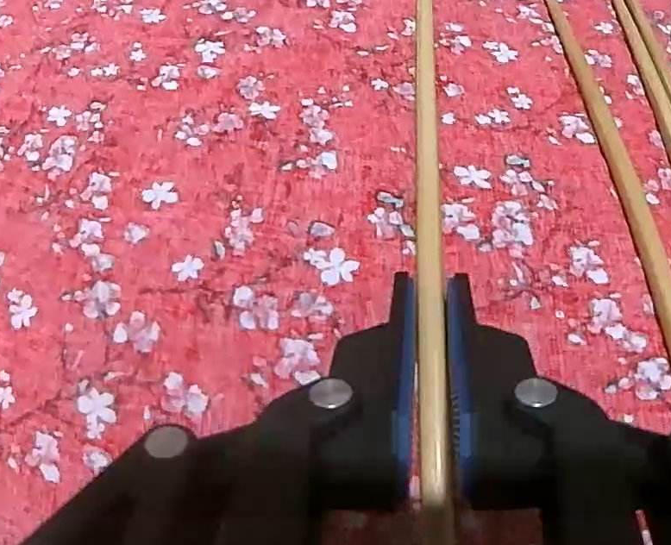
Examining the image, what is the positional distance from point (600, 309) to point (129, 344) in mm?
122

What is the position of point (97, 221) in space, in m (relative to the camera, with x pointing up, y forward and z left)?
(0.012, 0.146, 0.071)

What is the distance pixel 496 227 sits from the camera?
14.0cm

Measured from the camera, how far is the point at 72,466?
0.11 m

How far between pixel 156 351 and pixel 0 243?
0.07 metres

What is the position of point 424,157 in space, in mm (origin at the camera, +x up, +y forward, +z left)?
(31, 141, -24)

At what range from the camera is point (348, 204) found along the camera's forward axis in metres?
0.14

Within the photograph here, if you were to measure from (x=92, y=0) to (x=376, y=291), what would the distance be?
185mm

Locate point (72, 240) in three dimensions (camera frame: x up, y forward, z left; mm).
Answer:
(6, 143, 78)

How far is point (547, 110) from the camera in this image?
16.0 cm

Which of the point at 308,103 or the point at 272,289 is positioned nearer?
the point at 272,289

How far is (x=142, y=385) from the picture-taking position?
0.12 meters

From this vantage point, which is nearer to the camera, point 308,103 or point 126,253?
point 126,253

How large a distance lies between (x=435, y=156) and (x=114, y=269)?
0.09m

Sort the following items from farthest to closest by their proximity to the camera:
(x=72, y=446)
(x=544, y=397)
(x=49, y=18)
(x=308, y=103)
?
(x=49, y=18)
(x=308, y=103)
(x=72, y=446)
(x=544, y=397)

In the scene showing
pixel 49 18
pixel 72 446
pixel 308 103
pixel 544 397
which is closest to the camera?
pixel 544 397

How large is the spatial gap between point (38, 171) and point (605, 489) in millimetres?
174

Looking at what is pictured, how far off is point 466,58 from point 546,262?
84 millimetres

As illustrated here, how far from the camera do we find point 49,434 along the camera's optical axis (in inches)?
4.62

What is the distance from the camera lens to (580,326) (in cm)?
12.6

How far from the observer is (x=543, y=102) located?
16.2cm

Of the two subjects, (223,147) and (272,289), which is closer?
(272,289)

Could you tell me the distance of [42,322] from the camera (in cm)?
13.1
